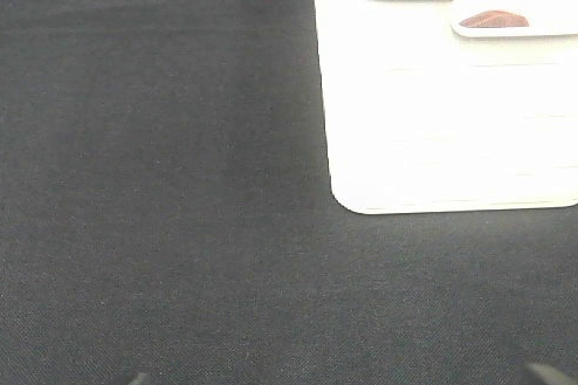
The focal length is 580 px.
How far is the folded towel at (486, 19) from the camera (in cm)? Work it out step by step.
Physical size: about 3.5 cm
Opposite edges: (465, 19), (525, 19)
Size in the image = 525 - 465 = 60 px
Depth = focal length * physical size / size in the image = 580 * 3.5 / 60 = 33.8 cm
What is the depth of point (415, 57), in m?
0.35
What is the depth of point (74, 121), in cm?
55.2
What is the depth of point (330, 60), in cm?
36.4
